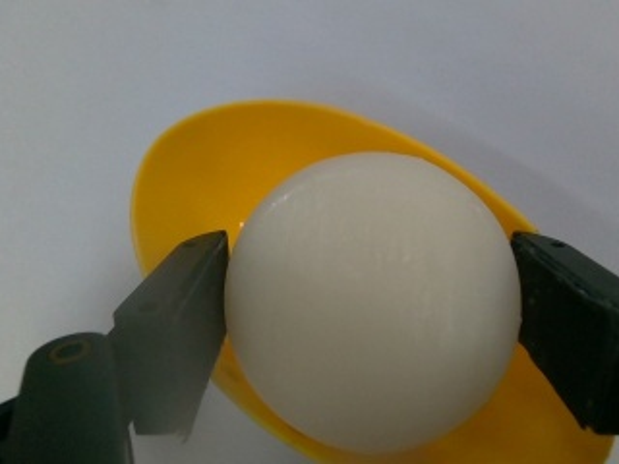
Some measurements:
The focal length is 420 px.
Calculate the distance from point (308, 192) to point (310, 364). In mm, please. 32 mm
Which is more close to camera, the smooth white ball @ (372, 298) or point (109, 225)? The smooth white ball @ (372, 298)
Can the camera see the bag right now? No
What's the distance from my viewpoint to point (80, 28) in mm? 207 mm
